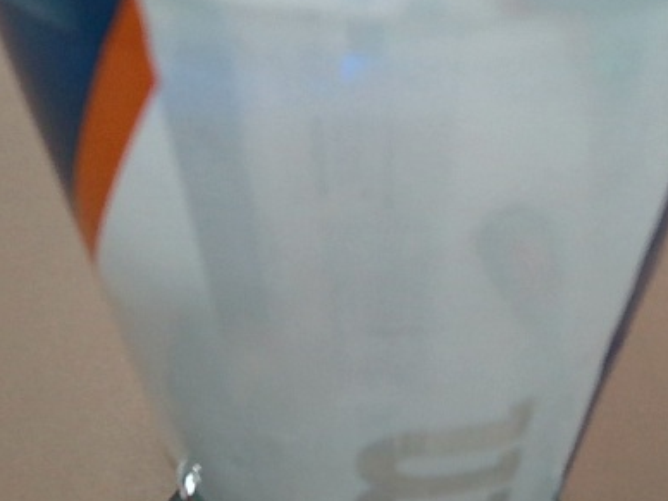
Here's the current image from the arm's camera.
i need the depth for the can at (395, 219)
[cm]
The depth is 6.4 cm.
How far does the camera sit from the spot at pixel (24, 451) (cm)?
Depth: 23.9 cm.
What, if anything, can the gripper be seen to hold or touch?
Nothing can be clearly seen
Range to the spot at pixel (589, 346) (cm)?
Estimated at 8.4 cm.
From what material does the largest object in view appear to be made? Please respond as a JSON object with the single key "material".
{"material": "plastic"}
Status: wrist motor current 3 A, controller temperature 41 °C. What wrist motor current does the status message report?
3 A
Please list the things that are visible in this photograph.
Pale object with coloured markings, small shiny item, brown background
